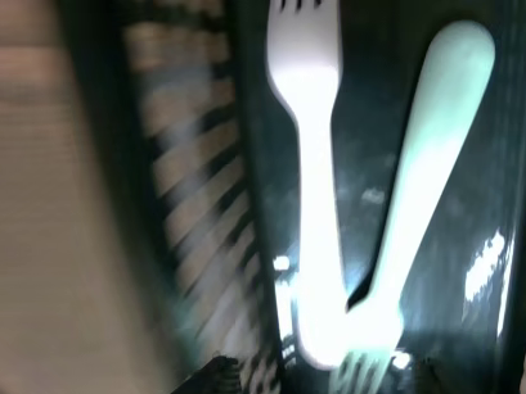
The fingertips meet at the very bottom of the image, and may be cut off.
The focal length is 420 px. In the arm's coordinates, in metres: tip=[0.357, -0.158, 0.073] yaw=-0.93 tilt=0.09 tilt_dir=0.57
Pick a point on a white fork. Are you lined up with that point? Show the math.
White fork: at (301, 36)
Going straight down, the gripper lands at: (317, 247)
Gap right in the picture ≈ -0.005 m
Gap up in the picture ≈ 0.076 m
Picture right, in the arm's axes = (cos(yaw), sin(yaw)) = (cos(-0.93), sin(-0.93)) = (0.598, -0.802)
Picture up, in the arm's axes = (-sin(yaw), cos(yaw)) = (0.802, 0.598)
Move = gap right · picture right + gap up · picture up = -0.005 · (0.598, -0.802) + 0.076 · (0.802, 0.598) = (0.058, 0.049) m
Goal = tip + move = (0.357, -0.158) + (0.058, 0.049) = (0.415, -0.109) m
Length of the move = √(0.058² + 0.049²) = 0.076 m
Lined up (within 0.02 m)? 0.076 ≥ 0.02, so no
